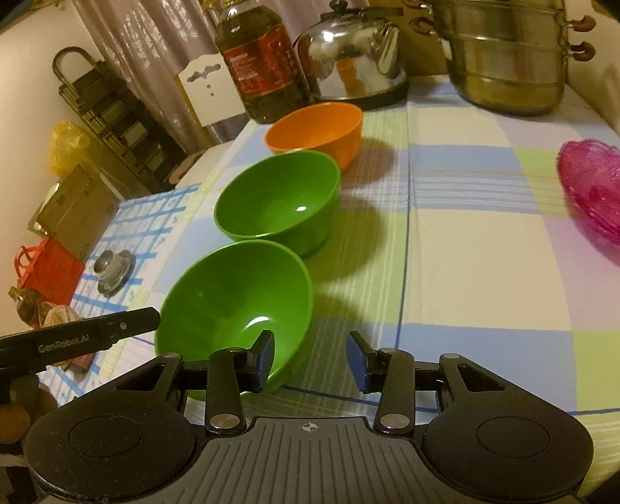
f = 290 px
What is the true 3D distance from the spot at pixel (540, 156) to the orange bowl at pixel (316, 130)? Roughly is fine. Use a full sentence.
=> The distance of the spot at pixel (540, 156) from the orange bowl at pixel (316, 130) is about 37 centimetres.
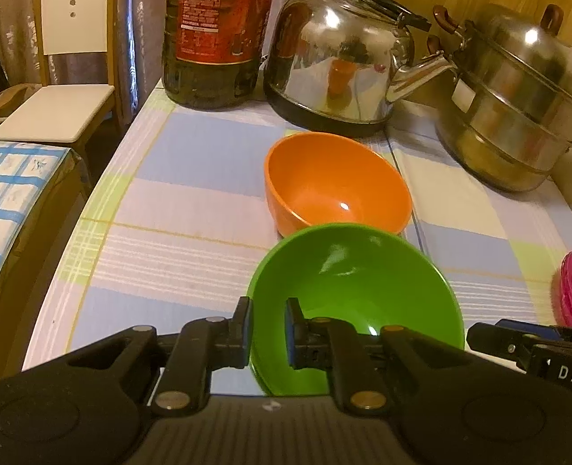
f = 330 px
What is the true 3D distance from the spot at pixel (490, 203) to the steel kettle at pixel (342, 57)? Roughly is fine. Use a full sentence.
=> The distance of the spot at pixel (490, 203) from the steel kettle at pixel (342, 57) is about 33 centimetres.
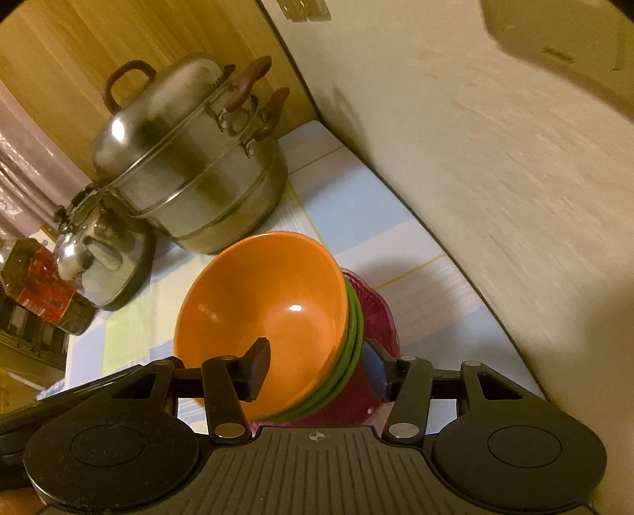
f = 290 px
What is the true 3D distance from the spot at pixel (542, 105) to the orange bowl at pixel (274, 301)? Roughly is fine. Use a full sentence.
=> The distance of the spot at pixel (542, 105) from the orange bowl at pixel (274, 301) is about 26 centimetres.
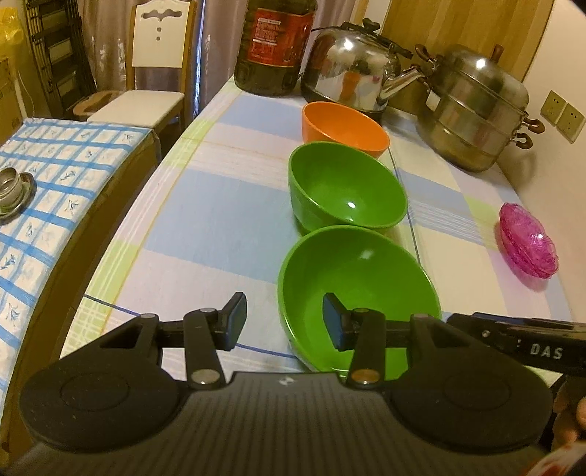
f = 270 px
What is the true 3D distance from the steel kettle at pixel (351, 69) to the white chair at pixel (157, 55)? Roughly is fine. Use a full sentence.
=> The distance of the steel kettle at pixel (351, 69) from the white chair at pixel (157, 55) is about 117 centimetres.
